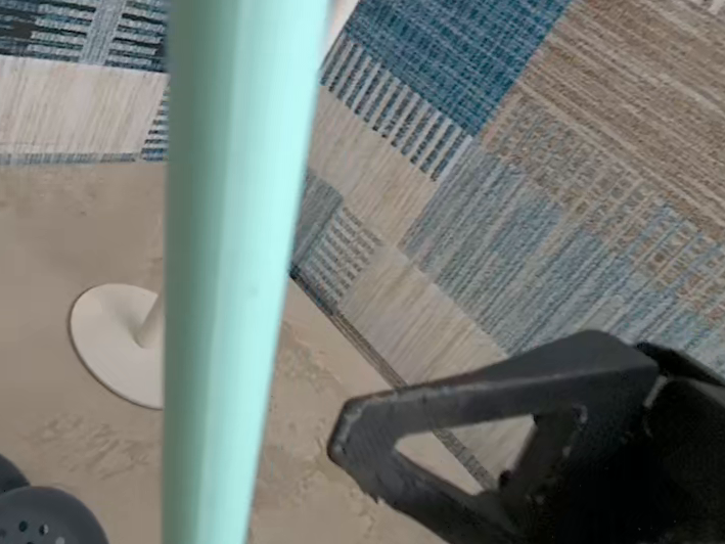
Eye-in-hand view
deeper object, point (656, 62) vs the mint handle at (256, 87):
point (656, 62)
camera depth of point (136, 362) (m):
0.576
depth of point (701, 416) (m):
0.179
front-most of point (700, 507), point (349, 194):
point (700, 507)
